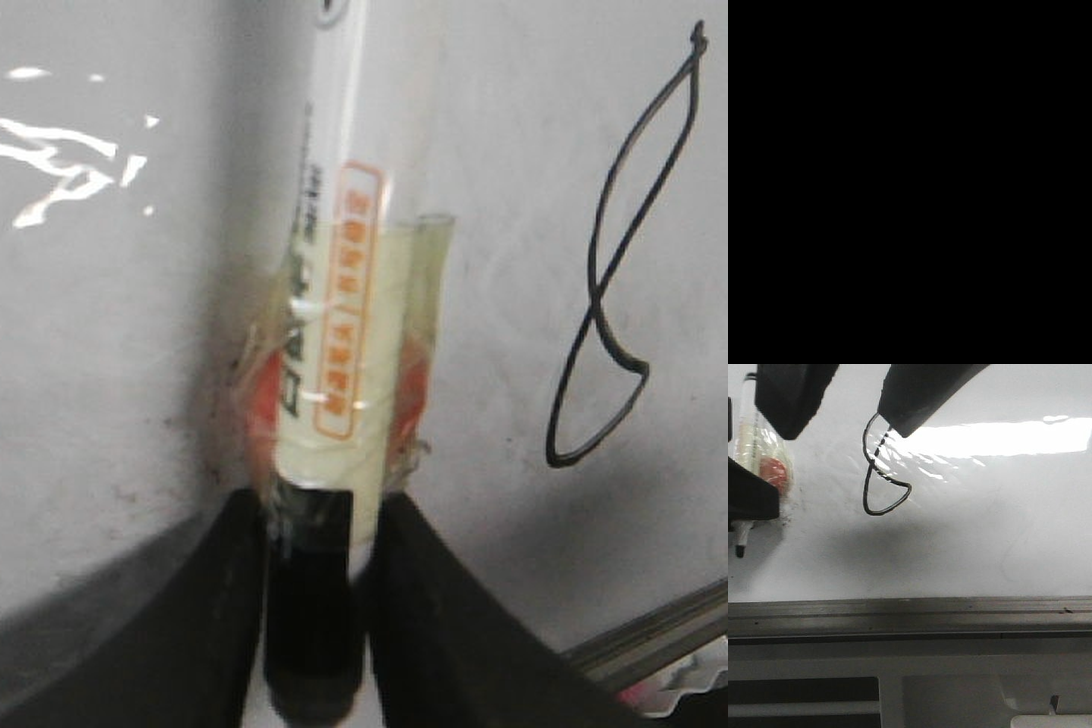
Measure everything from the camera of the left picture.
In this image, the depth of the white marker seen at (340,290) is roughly 9 centimeters.
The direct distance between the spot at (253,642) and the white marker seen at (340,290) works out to 5 centimeters.
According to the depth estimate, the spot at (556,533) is 19 centimeters from the camera.
